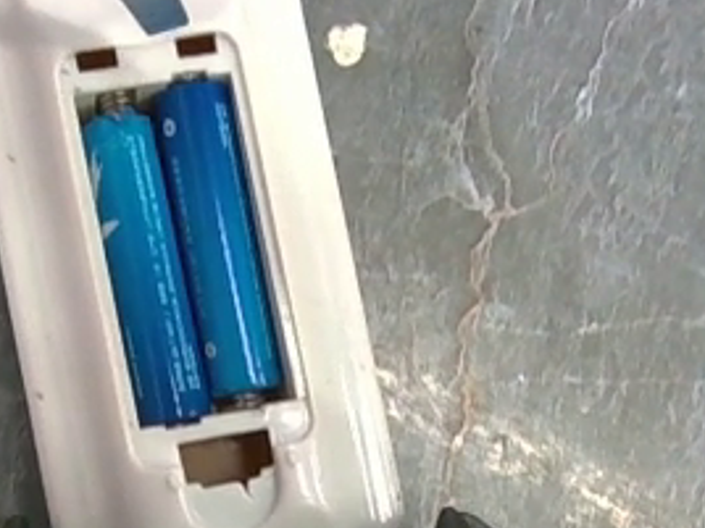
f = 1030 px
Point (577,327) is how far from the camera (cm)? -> About 17.2 cm
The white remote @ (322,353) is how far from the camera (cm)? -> About 14.2 cm
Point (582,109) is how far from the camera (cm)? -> About 17.9 cm
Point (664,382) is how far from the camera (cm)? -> About 17.4 cm
